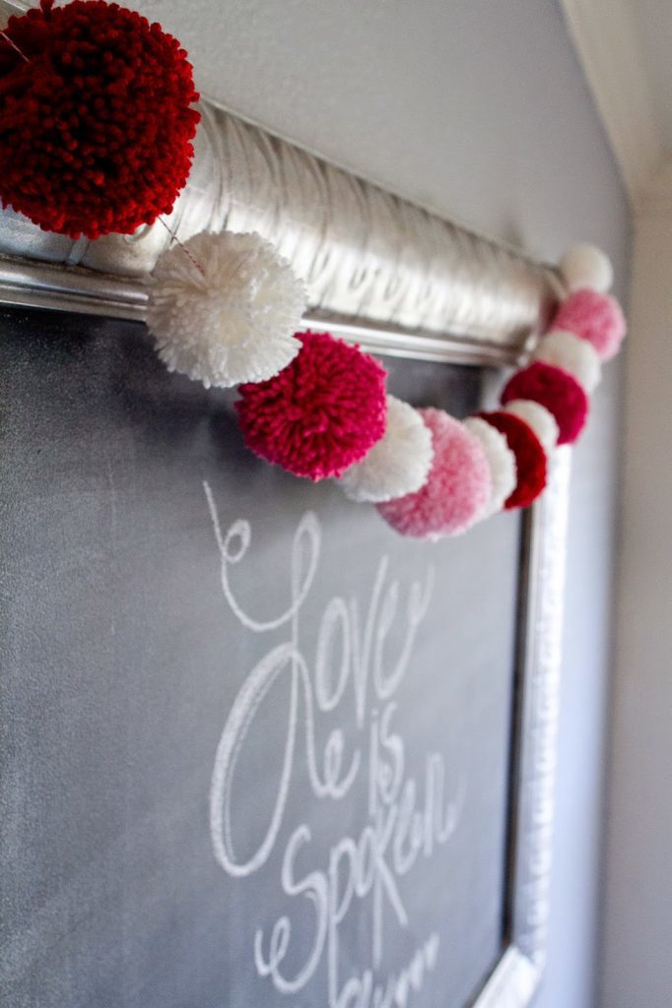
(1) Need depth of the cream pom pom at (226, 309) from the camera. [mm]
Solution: ~515 millimeters
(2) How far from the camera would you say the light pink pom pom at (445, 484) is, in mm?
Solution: ~698 millimeters
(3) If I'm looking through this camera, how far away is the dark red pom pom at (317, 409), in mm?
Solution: ~586 millimeters
